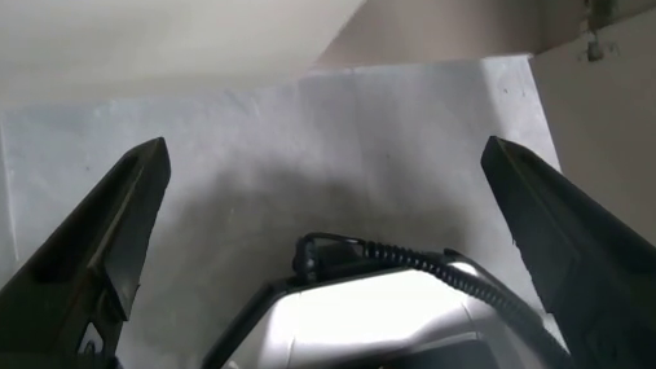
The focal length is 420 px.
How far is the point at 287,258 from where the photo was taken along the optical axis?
0.698 meters

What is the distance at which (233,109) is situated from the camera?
655 mm

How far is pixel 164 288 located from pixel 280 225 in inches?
8.12

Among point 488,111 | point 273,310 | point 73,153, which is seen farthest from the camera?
point 488,111

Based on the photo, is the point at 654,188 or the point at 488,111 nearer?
the point at 654,188

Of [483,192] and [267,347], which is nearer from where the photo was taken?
[267,347]

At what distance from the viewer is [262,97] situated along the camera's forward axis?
66.6cm

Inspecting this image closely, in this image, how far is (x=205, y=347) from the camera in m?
0.675

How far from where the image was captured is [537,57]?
0.676m

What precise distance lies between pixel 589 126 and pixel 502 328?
0.321 m

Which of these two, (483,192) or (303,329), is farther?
(483,192)

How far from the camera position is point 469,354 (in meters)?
0.533

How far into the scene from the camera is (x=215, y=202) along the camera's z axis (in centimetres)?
66.1

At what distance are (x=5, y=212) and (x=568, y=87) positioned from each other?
33.22 inches

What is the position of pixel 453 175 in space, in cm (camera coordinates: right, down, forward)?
(22.2, -1.7, 77.0)

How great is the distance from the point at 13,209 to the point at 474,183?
75.2 cm

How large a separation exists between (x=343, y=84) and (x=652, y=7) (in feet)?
1.328

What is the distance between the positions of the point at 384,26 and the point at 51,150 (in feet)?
1.683

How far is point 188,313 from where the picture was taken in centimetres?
66.5

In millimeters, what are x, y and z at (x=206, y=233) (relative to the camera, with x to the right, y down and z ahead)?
(-195, 77, 661)

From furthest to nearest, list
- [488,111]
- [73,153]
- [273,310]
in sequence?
1. [488,111]
2. [73,153]
3. [273,310]

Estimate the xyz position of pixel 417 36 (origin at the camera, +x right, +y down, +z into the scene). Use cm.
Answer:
(12.4, -20.9, 59.6)

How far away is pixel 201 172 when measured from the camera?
25.59 inches
